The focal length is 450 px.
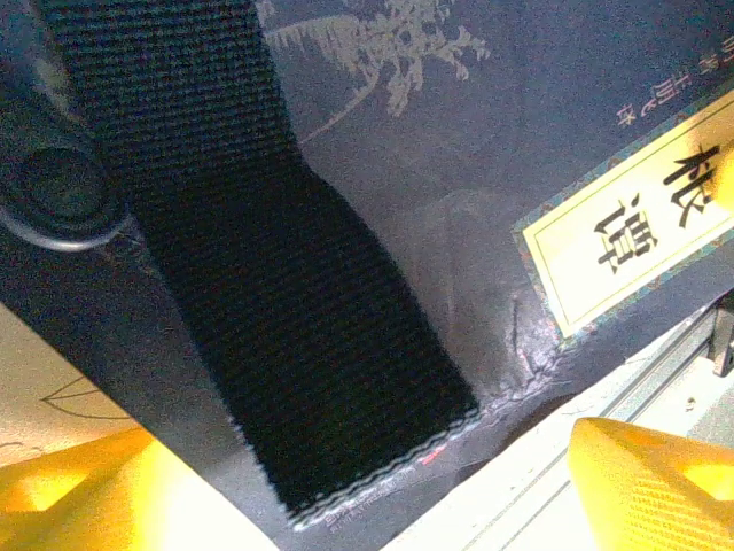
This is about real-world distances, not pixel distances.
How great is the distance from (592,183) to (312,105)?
0.06 m

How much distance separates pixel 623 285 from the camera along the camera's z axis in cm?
10.5

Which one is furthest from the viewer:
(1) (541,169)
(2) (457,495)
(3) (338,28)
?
(2) (457,495)

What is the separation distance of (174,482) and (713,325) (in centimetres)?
30.5

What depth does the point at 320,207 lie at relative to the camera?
0.07m

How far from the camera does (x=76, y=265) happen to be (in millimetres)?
66

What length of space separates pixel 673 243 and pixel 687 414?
0.884 ft

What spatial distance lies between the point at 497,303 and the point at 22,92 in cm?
8.7

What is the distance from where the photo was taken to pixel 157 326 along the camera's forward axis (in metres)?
0.08

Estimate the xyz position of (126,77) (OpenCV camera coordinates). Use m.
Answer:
(-0.033, -0.027, 0.060)

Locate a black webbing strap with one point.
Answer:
(287, 321)

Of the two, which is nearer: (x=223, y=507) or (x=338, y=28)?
(x=338, y=28)

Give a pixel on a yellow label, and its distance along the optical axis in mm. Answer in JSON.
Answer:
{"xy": [630, 218], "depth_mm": 101}

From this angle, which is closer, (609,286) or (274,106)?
(274,106)

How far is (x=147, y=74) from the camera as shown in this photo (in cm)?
6.1

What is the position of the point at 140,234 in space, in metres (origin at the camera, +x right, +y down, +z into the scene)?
(-0.035, -0.006, 0.067)

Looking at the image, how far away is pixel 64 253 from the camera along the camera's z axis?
64 millimetres

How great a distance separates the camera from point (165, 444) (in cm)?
8.5

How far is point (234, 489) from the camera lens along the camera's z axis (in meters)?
0.10
